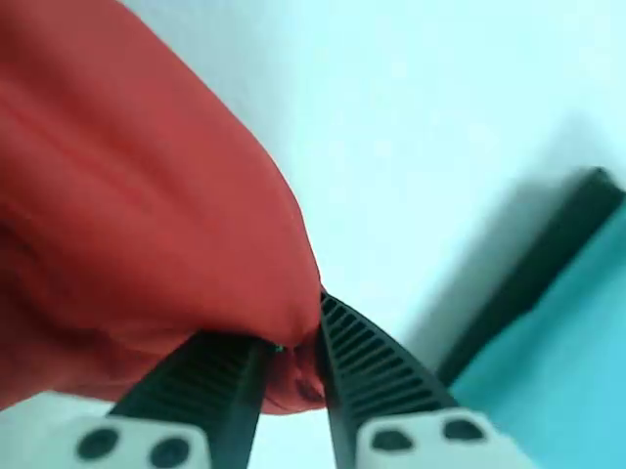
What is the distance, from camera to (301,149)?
169 mm

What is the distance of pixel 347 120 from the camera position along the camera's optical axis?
0.543ft

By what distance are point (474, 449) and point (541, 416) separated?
0.105 m

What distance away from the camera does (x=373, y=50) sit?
158 millimetres

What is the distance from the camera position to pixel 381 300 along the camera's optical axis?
19.0 centimetres

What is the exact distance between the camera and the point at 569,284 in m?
0.148

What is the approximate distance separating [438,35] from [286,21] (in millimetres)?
54

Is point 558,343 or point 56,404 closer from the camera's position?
point 558,343

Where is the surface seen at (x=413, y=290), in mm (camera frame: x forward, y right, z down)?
(189, 39, 24)

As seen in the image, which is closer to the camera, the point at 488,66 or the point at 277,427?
the point at 488,66

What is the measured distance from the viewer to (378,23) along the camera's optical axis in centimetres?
15.5

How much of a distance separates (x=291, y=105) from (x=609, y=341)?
0.138m

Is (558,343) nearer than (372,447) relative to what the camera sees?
No

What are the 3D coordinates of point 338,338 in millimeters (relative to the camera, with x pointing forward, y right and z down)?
(111, 4, 26)

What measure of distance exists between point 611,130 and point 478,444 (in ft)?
0.488

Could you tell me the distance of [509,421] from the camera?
156 millimetres

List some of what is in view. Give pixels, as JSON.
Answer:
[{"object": "red cloth", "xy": [128, 216]}]

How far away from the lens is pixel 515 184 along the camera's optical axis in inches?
6.92
